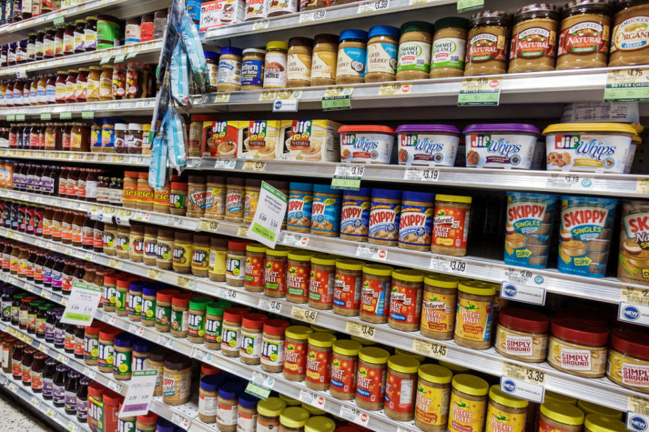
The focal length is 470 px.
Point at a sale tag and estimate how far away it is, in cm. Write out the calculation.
Position in the image: (268, 216)
Edge pixels: (263, 244), (273, 187)
Size in pixels = √((273 − 263)² + (244 − 187)²) = 58 px
Physical size ≈ 12.6 cm
Depth = focal length × physical size ÷ size in pixels = 470 × 12.6 ÷ 58 = 102.1 cm
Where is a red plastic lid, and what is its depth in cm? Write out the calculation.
Position in the image: (579, 331)
Edge pixels: (551, 326), (608, 337)
Size in pixels = √((608 − 551)² + (337 − 326)²) = 58 px
Physical size ≈ 9.5 cm
Depth = focal length × physical size ÷ size in pixels = 470 × 9.5 ÷ 58 = 77.0 cm
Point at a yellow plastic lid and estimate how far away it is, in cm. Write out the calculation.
Position in the image: (589, 127)
Edge pixels: (545, 128), (635, 129)
Size in pixels = √((635 − 545)² + (129 − 128)²) = 90 px
Physical size ≈ 14.0 cm
Depth = focal length × physical size ÷ size in pixels = 470 × 14.0 ÷ 90 = 73.1 cm
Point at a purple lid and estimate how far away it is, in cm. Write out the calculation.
Position in the image: (502, 127)
Edge pixels: (464, 127), (540, 131)
Size in pixels = √((540 − 464)² + (131 − 127)²) = 76 px
Physical size ≈ 12.9 cm
Depth = focal length × physical size ÷ size in pixels = 470 × 12.9 ÷ 76 = 79.8 cm
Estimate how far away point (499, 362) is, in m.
0.809
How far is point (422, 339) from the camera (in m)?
0.884
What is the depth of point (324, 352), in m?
1.007
